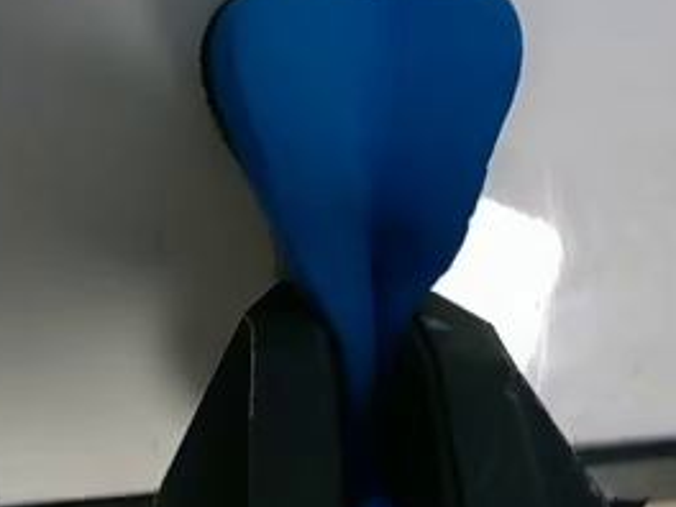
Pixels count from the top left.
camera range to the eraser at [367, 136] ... 0.110 m
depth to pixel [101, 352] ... 0.132 m
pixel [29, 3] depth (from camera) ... 0.115 m
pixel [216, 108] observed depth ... 0.117 m
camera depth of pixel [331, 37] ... 0.108 m
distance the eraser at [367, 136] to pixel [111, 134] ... 0.033 m
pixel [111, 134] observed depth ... 0.123 m
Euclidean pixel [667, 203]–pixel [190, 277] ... 0.068 m
